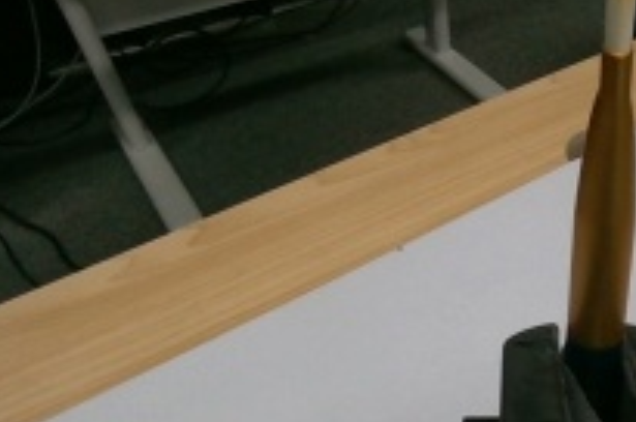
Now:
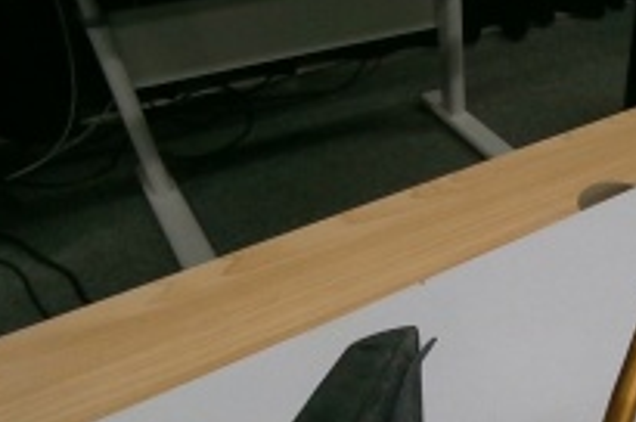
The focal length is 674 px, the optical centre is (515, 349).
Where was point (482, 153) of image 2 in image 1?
[471, 94]
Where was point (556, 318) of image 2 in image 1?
[545, 282]
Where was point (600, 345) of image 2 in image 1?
hidden
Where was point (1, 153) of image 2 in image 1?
out of view
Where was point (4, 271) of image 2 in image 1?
out of view
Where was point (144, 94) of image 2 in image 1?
[112, 42]
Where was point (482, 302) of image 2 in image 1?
[465, 268]
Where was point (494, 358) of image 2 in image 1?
[480, 329]
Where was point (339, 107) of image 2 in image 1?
[319, 48]
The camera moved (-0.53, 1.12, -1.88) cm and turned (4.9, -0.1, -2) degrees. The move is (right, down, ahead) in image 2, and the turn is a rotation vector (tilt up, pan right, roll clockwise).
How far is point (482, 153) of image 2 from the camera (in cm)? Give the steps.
Same point in image 1: (471, 94)
Lens distortion: small
Without the rotation = (471, 94) rotated by (-4.9, 0.1, 2) degrees = (481, 157)
Disparity in y = 157 − 153 = 4 px, too small to triangulate
Estimated depth ≈ 164.2 cm
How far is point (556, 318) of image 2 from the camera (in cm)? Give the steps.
Same point in image 1: (545, 282)
Lens distortion: small
Without the rotation = (545, 282) rotated by (-4.9, 0.1, 2) degrees = (547, 341)
Disparity in y = 341 − 318 = 23 px
Pixels from centre = 341 − 349 = -8 px
Depth = (focal length × move down − pixels from centre × move ahead) ÷ disparity = (674 × 1.12 − (-8) × (-1.88)) ÷ 23 = (754.88 − 15.04) ÷ 23 = 739.84 ÷ 23 = 32.2 cm
